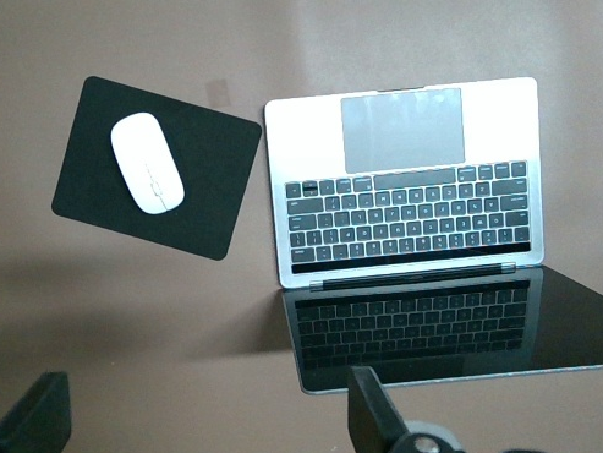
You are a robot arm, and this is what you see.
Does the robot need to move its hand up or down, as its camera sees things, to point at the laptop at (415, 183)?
Up.
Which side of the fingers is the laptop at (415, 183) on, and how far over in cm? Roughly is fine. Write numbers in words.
Right twenty centimetres.
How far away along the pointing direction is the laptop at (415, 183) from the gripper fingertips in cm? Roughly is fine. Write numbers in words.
Thirty-seven centimetres.
